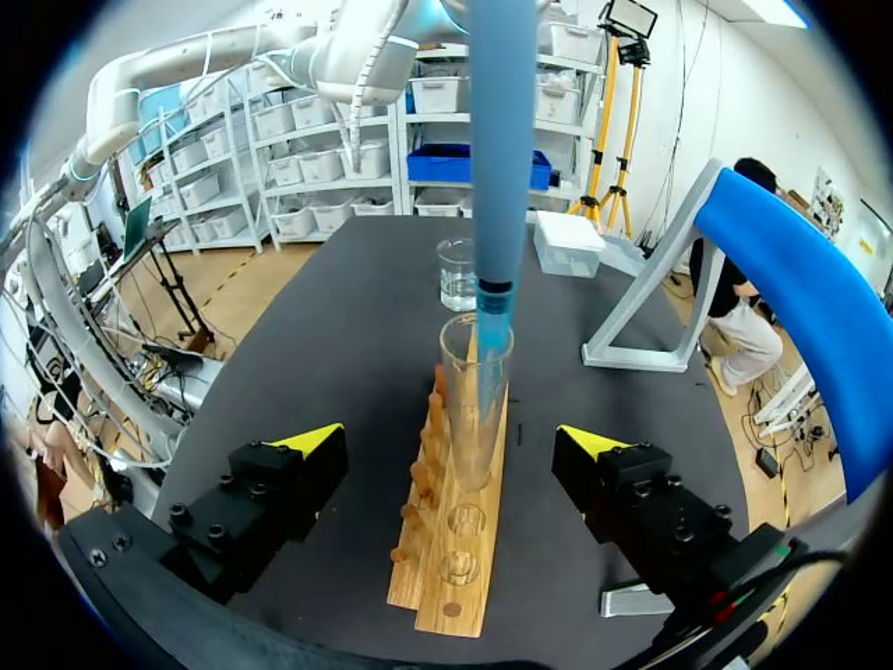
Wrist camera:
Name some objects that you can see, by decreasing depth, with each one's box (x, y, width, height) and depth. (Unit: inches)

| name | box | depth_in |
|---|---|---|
| white storage bin | [209, 207, 38, 32] | 82.5 |
| white storage bin | [308, 197, 46, 36] | 76.0 |
| white storage bin | [414, 188, 48, 30] | 75.1 |
| white storage bin | [352, 198, 43, 18] | 73.3 |
| white storage bin | [268, 155, 35, 32] | 68.3 |
| white storage bin | [299, 149, 46, 34] | 64.1 |
| white storage bin | [338, 140, 51, 39] | 61.5 |
| blue storage bin | [407, 144, 144, 46] | 60.7 |
| white storage bin | [254, 103, 40, 37] | 55.2 |
| white storage bin | [290, 95, 45, 33] | 55.0 |
| white storage bin | [409, 77, 58, 36] | 50.8 |
| white storage bin | [536, 85, 44, 39] | 47.4 |
| white plastic box | [534, 212, 72, 66] | 17.2 |
| glass beaker | [437, 237, 40, 74] | 15.1 |

